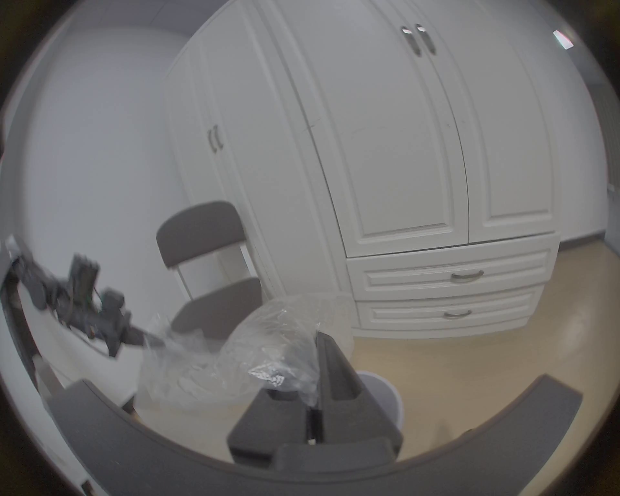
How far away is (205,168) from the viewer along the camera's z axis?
26.31 inches

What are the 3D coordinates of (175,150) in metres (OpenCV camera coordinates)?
(-0.768, -0.560, 0.712)

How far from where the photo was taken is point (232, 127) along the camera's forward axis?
527mm

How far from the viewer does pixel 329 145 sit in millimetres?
439

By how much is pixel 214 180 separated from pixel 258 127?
0.34 meters

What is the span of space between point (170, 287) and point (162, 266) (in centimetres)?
14.3

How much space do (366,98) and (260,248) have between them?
0.67 meters

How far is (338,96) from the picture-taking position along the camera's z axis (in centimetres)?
36.3

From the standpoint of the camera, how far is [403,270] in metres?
0.50

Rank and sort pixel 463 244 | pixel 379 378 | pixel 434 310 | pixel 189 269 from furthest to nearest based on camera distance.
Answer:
pixel 189 269 → pixel 434 310 → pixel 463 244 → pixel 379 378

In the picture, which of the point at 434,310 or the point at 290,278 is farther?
the point at 290,278

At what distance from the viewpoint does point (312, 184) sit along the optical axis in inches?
20.21

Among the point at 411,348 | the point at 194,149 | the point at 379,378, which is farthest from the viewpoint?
the point at 194,149

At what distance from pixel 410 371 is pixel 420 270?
0.41 meters

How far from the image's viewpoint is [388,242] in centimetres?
49.3

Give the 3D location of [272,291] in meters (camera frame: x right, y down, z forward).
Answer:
(-0.193, 0.222, 0.837)

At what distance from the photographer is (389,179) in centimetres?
41.7

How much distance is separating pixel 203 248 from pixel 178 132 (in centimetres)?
69.1

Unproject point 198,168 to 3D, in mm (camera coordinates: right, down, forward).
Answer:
(-555, -397, 690)

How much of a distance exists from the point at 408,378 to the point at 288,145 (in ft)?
3.04

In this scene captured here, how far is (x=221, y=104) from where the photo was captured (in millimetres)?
496

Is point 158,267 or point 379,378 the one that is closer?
point 379,378

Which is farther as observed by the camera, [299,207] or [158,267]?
[158,267]
